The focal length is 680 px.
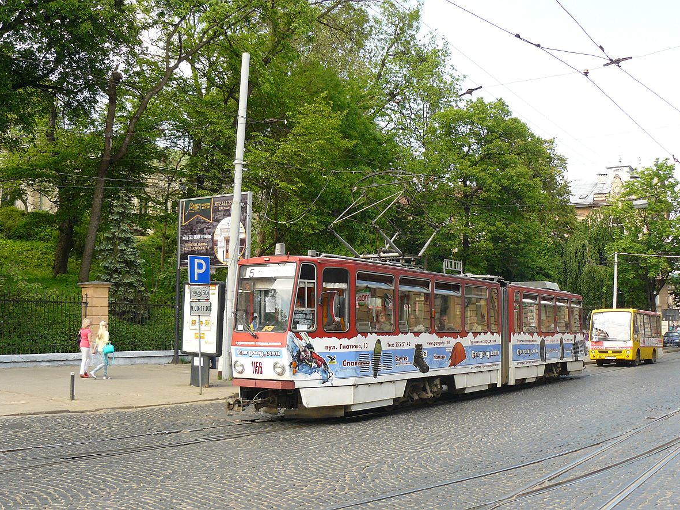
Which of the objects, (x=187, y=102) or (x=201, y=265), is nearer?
(x=201, y=265)

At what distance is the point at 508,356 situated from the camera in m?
18.5

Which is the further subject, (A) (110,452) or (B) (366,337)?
(B) (366,337)

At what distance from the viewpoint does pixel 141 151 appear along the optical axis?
31747 millimetres

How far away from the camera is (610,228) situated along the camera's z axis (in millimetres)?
53936

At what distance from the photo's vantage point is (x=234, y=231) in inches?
673

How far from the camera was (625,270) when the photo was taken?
181ft

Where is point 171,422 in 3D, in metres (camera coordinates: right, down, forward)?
(-2.91, 2.91, 11.79)

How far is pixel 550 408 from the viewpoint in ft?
47.4

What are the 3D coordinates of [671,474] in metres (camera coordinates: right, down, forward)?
(3.96, 2.63, 8.12)

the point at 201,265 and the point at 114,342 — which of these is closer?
the point at 201,265

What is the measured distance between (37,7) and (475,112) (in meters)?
22.2

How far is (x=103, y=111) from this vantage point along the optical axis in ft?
103

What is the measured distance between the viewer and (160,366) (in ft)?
76.4

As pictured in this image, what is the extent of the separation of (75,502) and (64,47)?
2258 centimetres

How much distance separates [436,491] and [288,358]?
190 inches

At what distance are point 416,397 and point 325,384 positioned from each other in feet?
11.0

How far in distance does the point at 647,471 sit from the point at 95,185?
25827 mm

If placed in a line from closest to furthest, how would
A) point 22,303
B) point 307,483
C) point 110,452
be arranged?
point 307,483 < point 110,452 < point 22,303

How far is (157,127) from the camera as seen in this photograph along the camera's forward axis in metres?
31.3

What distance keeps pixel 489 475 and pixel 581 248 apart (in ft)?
134

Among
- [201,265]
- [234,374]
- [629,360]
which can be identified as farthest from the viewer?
[629,360]

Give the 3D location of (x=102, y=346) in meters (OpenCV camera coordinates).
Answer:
(-6.57, 2.54, 18.85)
